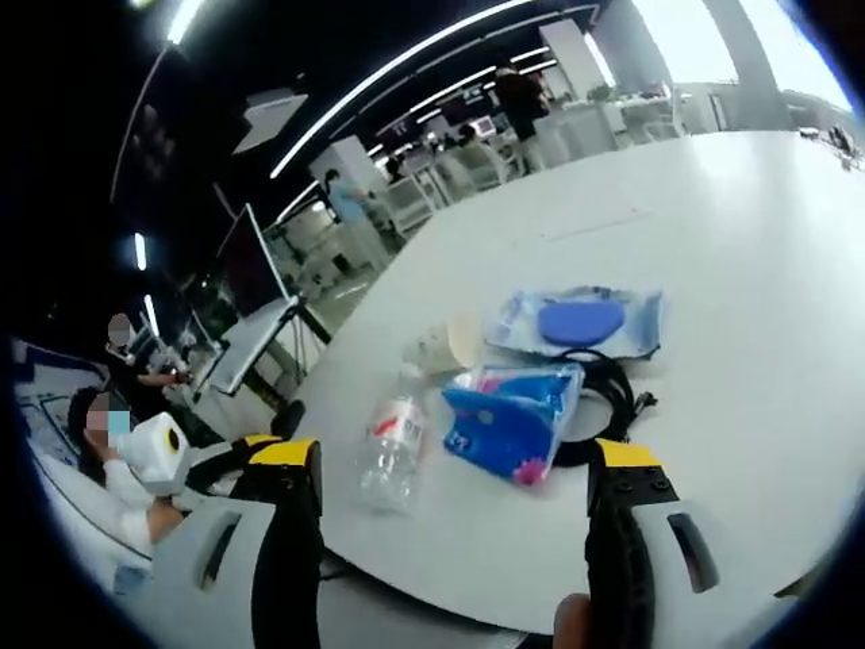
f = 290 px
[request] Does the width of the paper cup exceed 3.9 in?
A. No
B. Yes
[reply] A
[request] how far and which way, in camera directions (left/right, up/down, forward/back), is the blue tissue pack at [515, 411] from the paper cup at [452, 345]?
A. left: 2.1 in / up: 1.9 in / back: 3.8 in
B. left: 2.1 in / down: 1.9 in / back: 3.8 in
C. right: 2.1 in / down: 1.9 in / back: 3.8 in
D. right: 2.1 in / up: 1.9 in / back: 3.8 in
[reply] C
